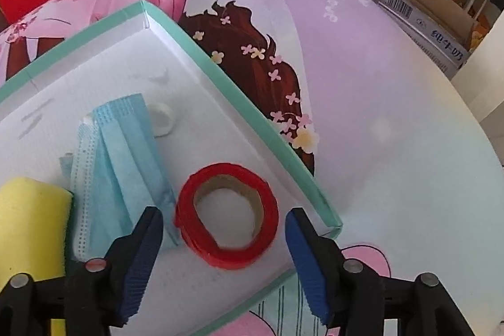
The estimated width of the red tape roll at (x=222, y=175) is 6 cm.
For the light blue face mask at (x=118, y=177) versus the tray at (x=136, y=50), the deeper object is the tray.
The red tape roll at (x=222, y=175) sits 15 cm from the camera.
